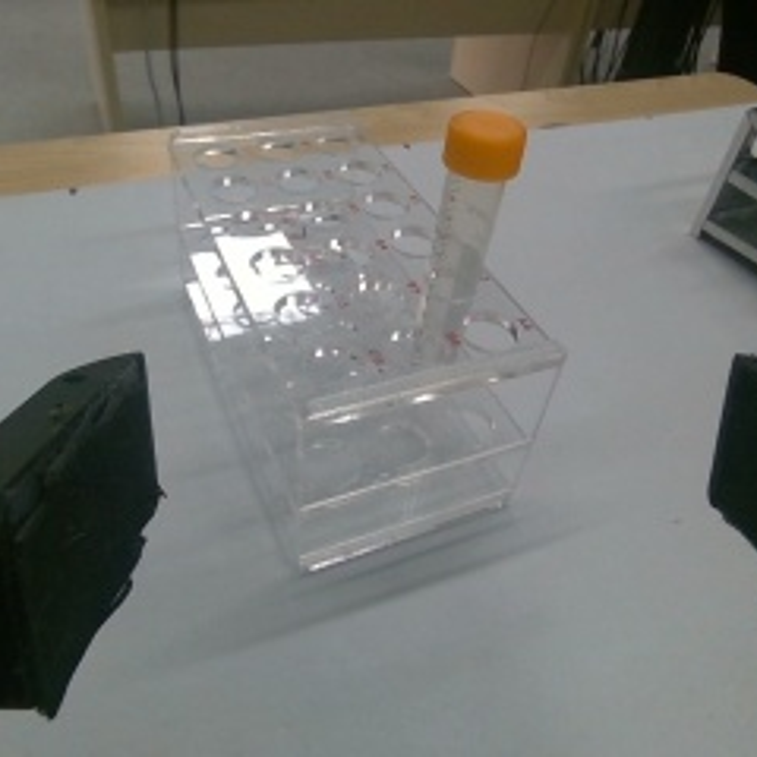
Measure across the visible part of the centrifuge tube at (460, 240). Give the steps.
Actual size: about 6.8 cm
Edge pixels: (430, 361), (493, 110)
Apparent size = sqrt((493 - 430)^2 + (361 - 110)^2) = 259 px
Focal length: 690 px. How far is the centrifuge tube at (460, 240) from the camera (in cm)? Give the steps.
Distance from the camera = focal length * actual size / apparent size = 690 * 6.8 / 259 = 18.1 cm
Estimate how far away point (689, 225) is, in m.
0.39
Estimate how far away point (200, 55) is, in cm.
224.5
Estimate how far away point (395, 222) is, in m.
0.24
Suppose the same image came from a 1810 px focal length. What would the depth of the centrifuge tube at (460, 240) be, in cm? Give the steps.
Distance from the camera = focal length * actual size / apparent size = 1810 * 6.8 / 259 = 47.5 cm
